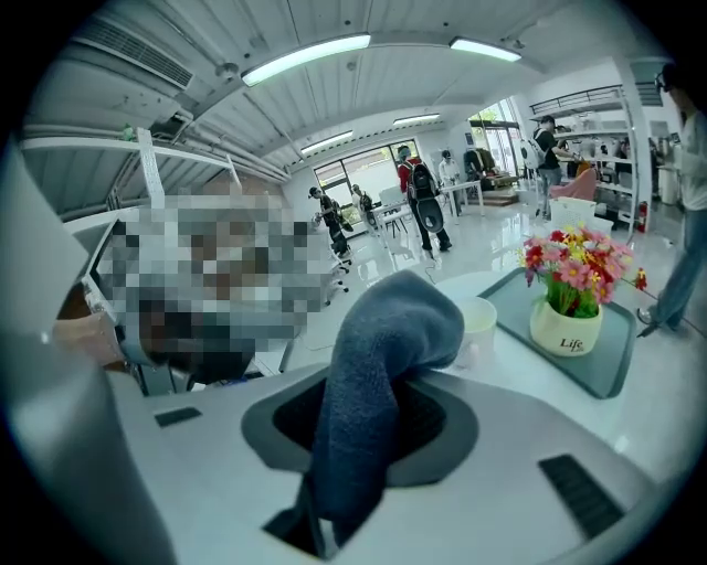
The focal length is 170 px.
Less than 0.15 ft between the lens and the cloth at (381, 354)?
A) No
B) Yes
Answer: A) No
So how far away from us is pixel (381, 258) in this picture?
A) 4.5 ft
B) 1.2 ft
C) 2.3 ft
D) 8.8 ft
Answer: D) 8.8 ft
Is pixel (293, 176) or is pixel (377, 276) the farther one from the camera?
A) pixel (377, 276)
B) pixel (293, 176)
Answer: B) pixel (293, 176)
